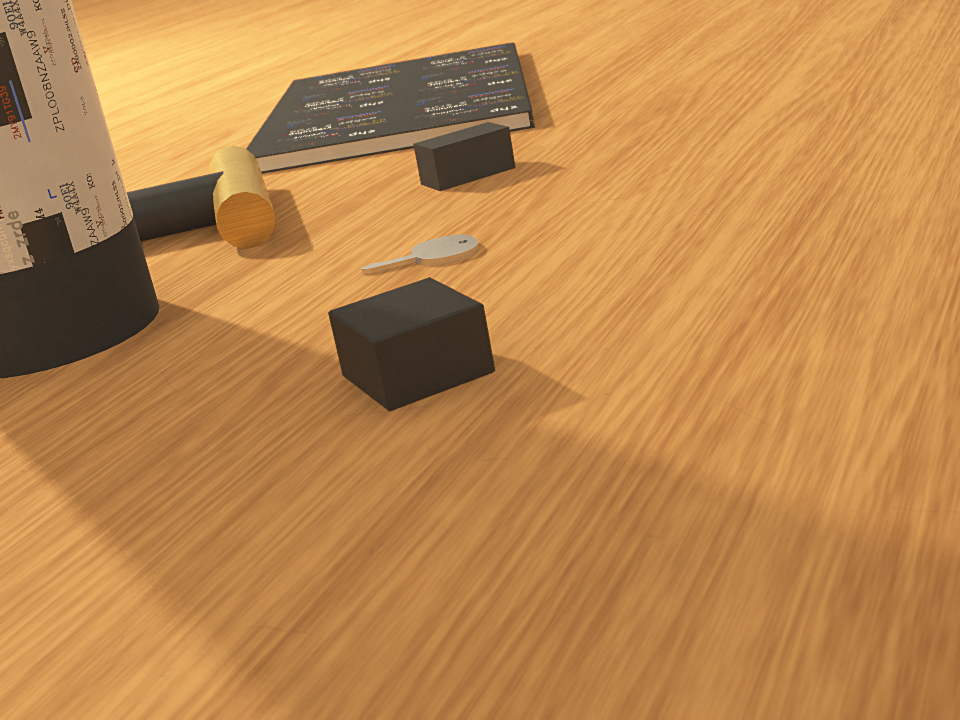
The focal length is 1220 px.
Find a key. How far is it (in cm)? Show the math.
Position in the image: (432, 253)
Opposite edges: (362, 270), (477, 242)
Size in the image = √((477 − 362)² + (270 − 242)²) = 118 px
Real size ≈ 4.9 cm
Depth = focal length × real size ÷ size in the image = 1220 × 4.9 ÷ 118 = 50.7 cm
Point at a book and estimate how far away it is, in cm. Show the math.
Position in the image: (392, 107)
Opposite edges: (259, 129), (525, 84)
Size in the image = √((525 − 259)² + (129 − 84)²) = 270 px
Real size ≈ 17.0 cm
Depth = focal length × real size ÷ size in the image = 1220 × 17.0 ÷ 270 = 76.8 cm
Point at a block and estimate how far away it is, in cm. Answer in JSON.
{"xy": [412, 342], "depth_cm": 37.1}
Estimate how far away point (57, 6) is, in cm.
44.2
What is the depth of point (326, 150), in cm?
69.8
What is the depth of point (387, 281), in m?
0.49
